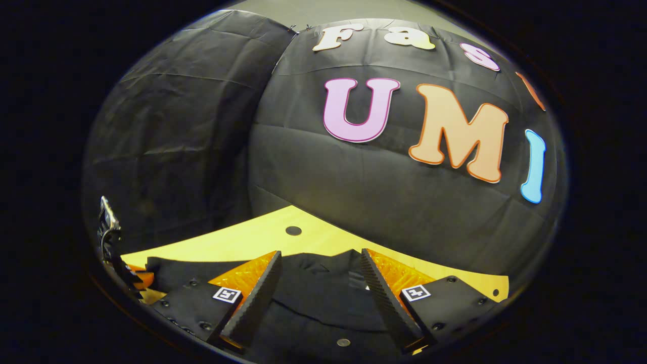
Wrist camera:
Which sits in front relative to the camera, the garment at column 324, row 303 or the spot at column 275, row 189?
The garment at column 324, row 303.
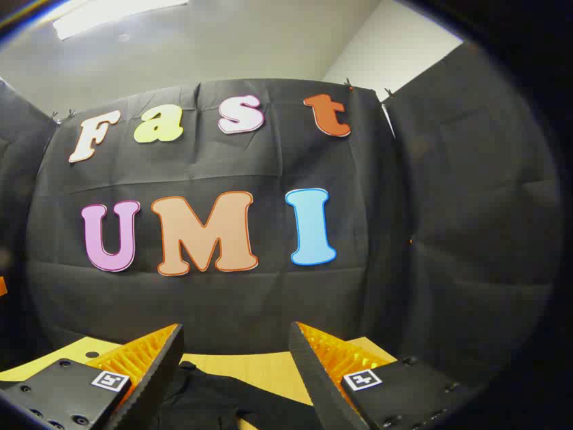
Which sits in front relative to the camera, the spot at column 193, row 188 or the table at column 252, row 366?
The table at column 252, row 366.
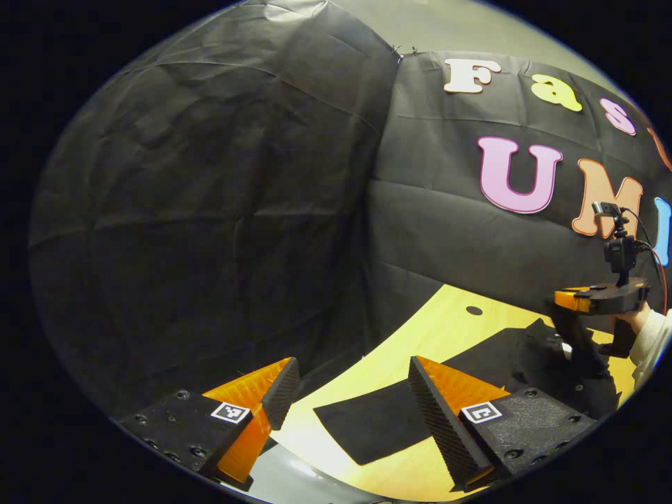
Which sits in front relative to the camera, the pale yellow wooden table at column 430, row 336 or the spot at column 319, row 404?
The spot at column 319, row 404.
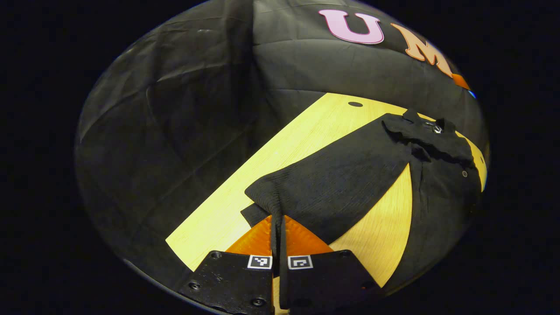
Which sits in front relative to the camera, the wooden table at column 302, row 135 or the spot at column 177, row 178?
The wooden table at column 302, row 135.
